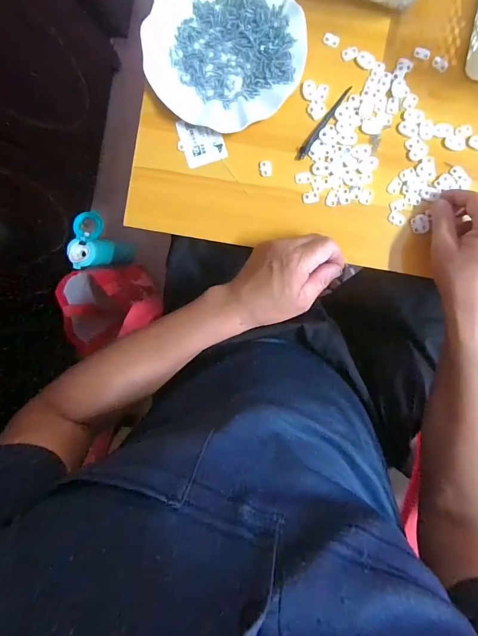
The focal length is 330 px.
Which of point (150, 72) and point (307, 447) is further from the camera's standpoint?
point (150, 72)

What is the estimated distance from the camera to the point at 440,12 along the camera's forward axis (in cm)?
31.4

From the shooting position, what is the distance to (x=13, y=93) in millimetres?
602

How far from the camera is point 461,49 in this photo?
12.43 inches

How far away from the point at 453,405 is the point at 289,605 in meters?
0.245

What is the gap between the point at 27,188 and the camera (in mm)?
693

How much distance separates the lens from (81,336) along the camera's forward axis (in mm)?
759

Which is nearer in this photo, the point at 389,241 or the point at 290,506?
the point at 290,506

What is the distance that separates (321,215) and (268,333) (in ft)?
0.556

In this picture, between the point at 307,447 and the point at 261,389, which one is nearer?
the point at 307,447

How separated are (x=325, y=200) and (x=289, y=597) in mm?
343

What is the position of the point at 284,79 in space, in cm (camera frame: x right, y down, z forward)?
(5.2, -27.3, 33.4)

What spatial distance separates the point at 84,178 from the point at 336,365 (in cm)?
74.4

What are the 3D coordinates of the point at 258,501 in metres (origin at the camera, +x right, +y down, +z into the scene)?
(0.016, 0.121, 0.250)

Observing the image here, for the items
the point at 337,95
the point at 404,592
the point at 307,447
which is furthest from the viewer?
the point at 337,95

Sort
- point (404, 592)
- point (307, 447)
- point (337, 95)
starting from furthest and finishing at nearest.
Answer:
1. point (337, 95)
2. point (307, 447)
3. point (404, 592)

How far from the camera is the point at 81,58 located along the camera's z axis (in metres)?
0.675

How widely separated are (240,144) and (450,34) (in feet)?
0.910

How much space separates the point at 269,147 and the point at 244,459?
0.328 m

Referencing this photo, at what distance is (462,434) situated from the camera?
331 mm

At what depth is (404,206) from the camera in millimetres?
360

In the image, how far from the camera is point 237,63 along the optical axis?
1.153 ft

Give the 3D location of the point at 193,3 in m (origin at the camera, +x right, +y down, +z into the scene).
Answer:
(-0.053, -0.368, 0.340)
